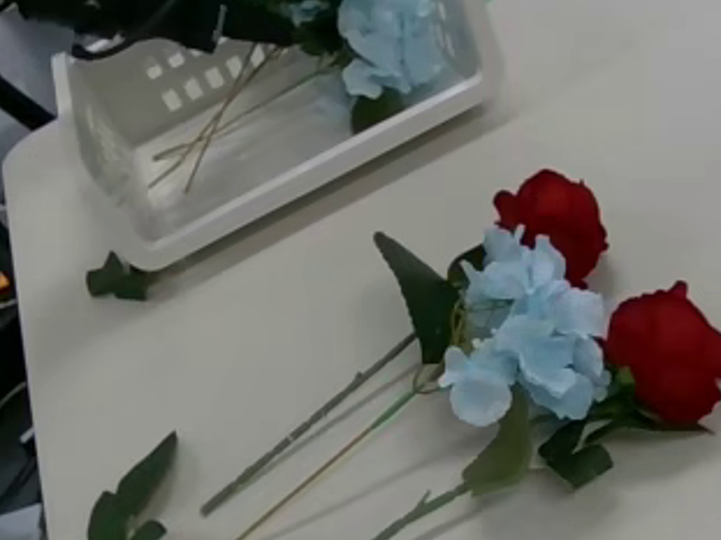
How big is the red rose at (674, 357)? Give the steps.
Physical size ≈ 7.9 cm
Edges: (627, 301), (716, 405)
Size in the image = sqrt((716 - 627)^2 + (405 - 301)^2) = 137 px
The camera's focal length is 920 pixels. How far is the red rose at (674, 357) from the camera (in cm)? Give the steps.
Distance = focal length * physical size / size in the image = 920 * 7.9 / 137 = 53.1 cm
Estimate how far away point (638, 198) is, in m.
0.677
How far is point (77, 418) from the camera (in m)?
0.718
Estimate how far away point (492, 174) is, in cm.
75.1
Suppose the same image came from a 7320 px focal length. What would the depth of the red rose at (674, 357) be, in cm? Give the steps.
Distance = focal length * physical size / size in the image = 7320 * 7.9 / 137 = 422.1 cm
